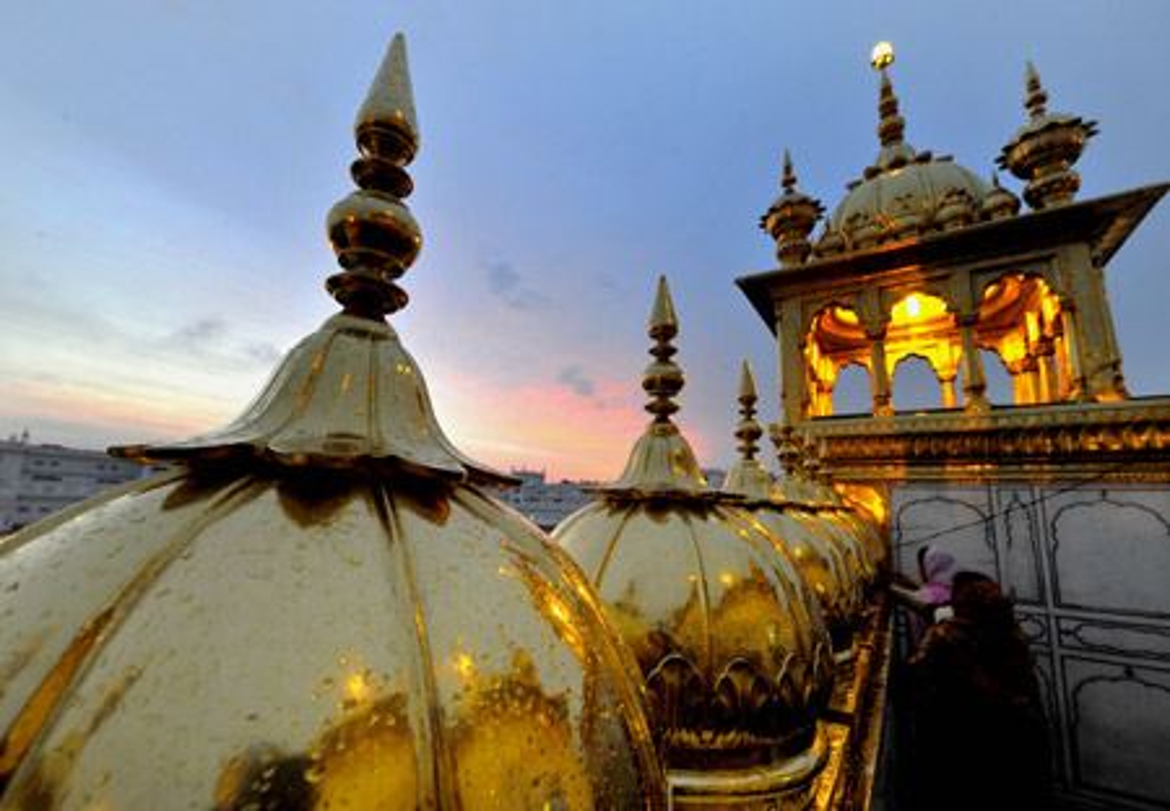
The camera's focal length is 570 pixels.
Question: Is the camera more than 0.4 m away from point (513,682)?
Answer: Yes.

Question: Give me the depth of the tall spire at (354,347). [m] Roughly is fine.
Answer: 0.87 m.

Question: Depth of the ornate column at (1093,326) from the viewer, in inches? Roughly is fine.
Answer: Looks like 191 in.

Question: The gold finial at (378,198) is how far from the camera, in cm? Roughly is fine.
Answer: Estimated at 92 cm.

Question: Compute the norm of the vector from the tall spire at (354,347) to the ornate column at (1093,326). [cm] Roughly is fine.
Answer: That's roughly 614 cm.

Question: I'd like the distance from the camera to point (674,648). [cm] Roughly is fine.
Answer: Roughly 126 cm.

